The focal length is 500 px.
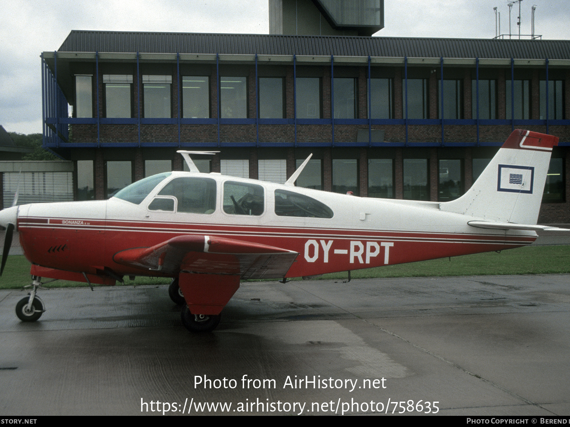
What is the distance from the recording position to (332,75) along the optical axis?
22.5 m

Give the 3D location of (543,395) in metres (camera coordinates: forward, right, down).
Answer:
(4.39, 2.29, 1.61)

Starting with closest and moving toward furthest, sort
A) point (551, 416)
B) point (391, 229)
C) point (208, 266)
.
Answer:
point (551, 416) < point (208, 266) < point (391, 229)

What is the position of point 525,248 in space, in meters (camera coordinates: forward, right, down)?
(16.67, 8.06, 1.17)

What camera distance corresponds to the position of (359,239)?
741 centimetres

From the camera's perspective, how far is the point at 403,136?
23.8 metres

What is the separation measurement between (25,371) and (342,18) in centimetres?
2757

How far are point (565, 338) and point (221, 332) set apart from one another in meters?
4.41

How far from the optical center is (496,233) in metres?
7.88

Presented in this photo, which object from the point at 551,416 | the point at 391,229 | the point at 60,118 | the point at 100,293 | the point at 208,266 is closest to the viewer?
the point at 551,416

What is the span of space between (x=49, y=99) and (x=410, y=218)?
1885 cm

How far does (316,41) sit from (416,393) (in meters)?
21.7

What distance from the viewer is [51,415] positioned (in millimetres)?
3971

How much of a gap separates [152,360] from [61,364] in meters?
0.93

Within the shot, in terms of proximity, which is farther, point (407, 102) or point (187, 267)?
point (407, 102)

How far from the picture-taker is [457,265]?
13293 millimetres

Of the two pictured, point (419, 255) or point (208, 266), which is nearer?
point (208, 266)

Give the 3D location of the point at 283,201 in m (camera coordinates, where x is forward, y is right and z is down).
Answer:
(7.22, -0.02, -0.17)

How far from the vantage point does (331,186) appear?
2356 centimetres

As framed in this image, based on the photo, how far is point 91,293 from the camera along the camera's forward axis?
9.62 meters

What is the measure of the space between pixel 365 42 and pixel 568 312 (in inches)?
746

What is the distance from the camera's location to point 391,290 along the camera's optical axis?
9996 millimetres

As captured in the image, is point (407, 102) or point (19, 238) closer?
point (19, 238)
